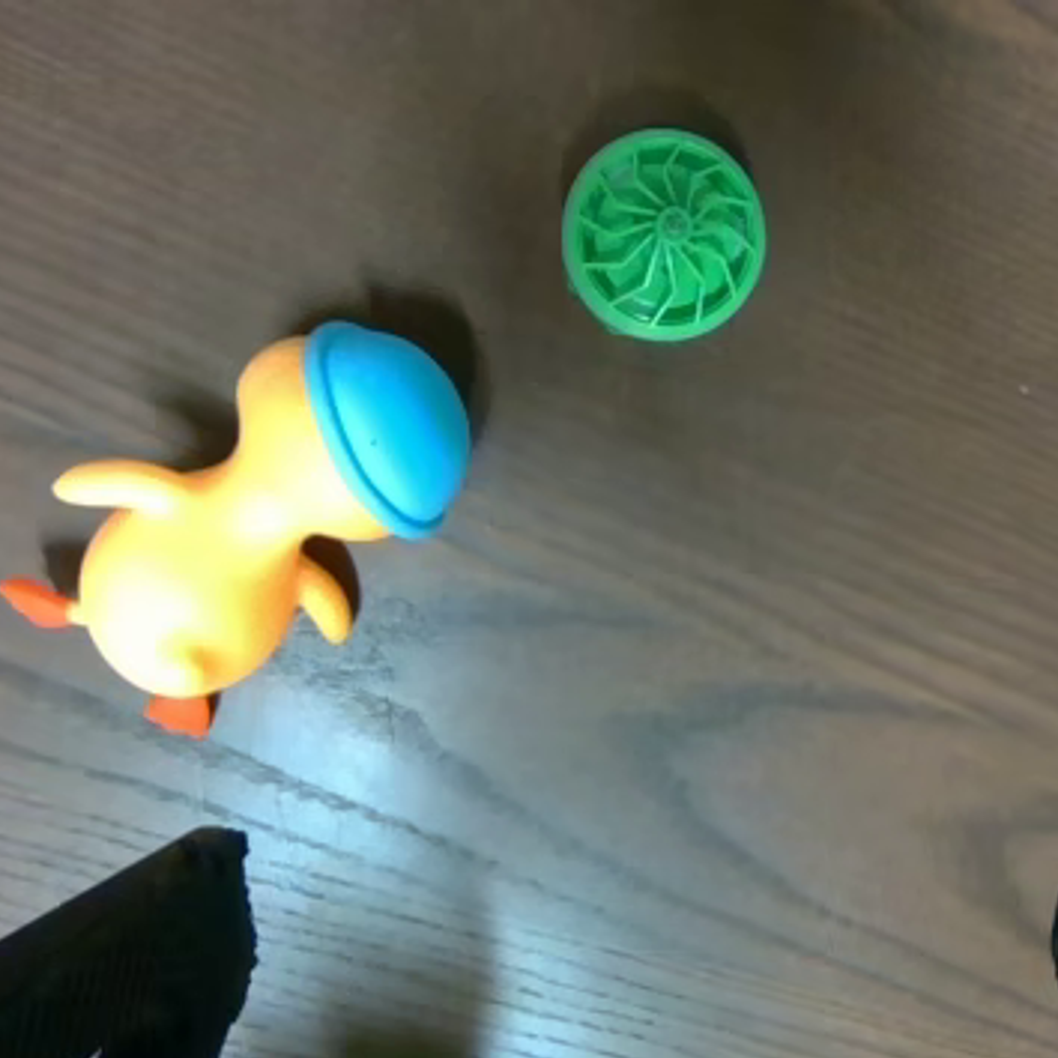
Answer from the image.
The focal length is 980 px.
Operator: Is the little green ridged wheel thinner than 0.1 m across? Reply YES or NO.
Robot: YES
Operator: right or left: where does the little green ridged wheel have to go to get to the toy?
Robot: left
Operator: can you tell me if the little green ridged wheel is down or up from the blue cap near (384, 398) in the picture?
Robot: up
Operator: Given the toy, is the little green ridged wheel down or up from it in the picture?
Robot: up
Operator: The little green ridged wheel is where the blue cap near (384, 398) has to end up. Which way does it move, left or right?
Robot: right
